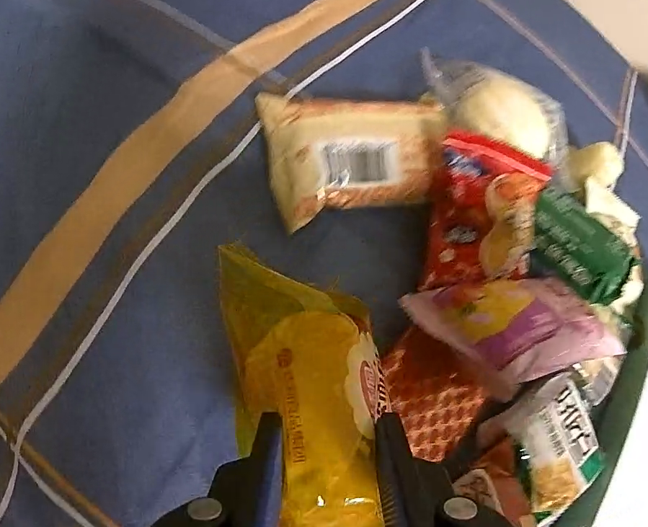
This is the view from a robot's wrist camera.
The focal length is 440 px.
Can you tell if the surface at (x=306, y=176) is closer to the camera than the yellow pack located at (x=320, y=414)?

No.

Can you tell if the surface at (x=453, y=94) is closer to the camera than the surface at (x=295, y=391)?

No.

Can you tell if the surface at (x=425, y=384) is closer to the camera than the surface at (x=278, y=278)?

No.

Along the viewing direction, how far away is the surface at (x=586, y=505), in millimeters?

186 mm.

